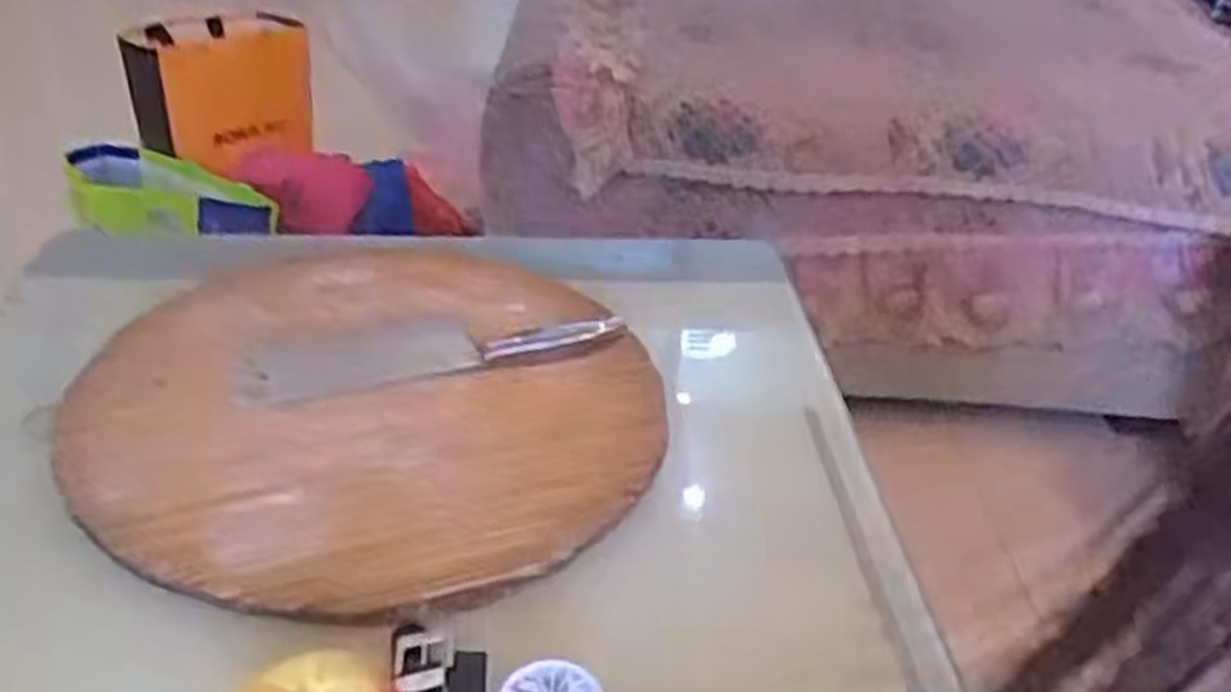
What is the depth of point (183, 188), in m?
1.492
